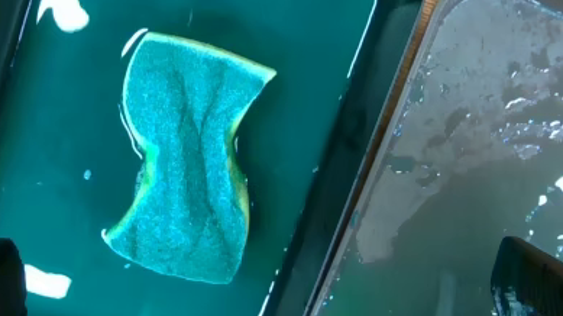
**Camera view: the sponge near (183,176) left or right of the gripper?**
left

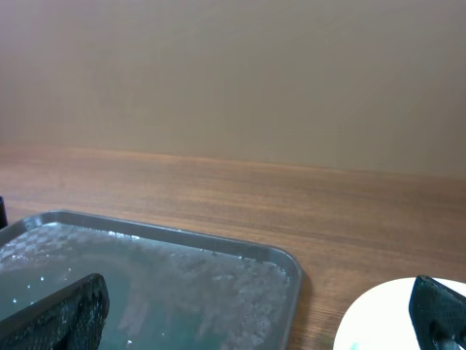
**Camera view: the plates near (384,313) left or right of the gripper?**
right

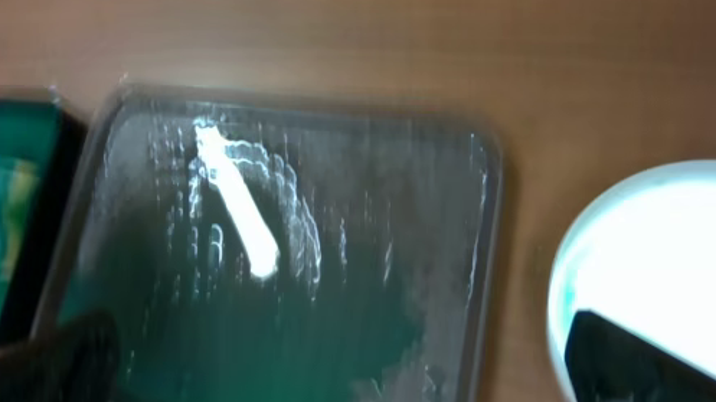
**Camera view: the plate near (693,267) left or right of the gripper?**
right

